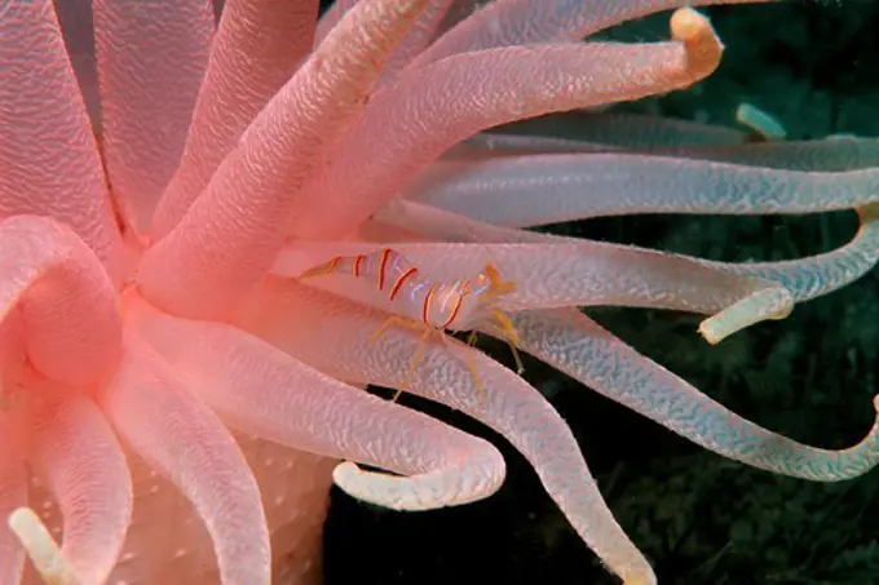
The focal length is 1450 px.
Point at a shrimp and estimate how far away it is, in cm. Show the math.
Position in the image: (428, 302)
Endpoints: (309, 269), (516, 333)
Size in the image = √((516 - 309)² + (333 - 269)²) = 217 px
Physical size ≈ 2.7 cm
Depth = focal length · physical size / size in the image = 1450 · 2.7 / 217 = 18.0 cm
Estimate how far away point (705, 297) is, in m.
0.18
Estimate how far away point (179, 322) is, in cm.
18.5
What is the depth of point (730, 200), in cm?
18.8
